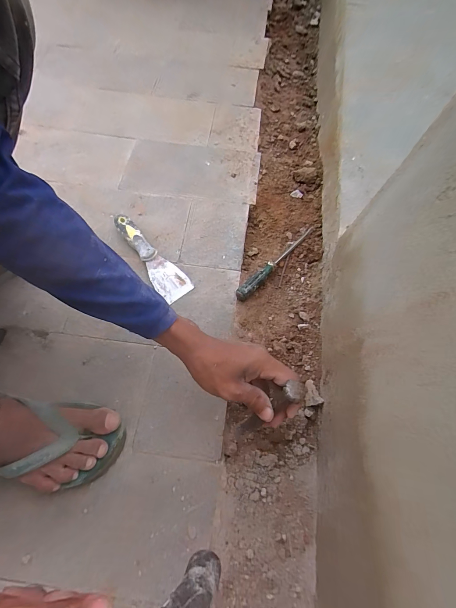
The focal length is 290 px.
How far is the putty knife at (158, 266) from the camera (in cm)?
50.9
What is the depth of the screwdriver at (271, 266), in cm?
52.1
